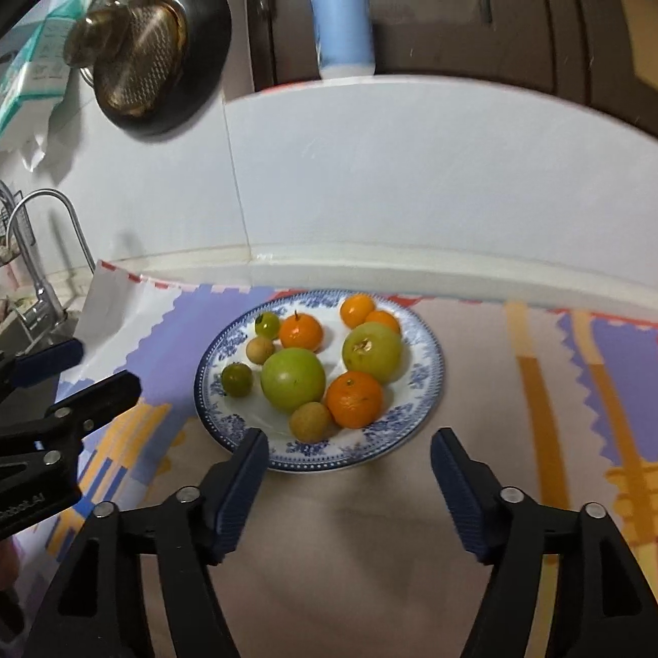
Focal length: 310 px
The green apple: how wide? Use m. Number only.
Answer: 0.049
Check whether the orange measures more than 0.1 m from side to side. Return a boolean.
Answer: false
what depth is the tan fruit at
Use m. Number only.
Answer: 0.205
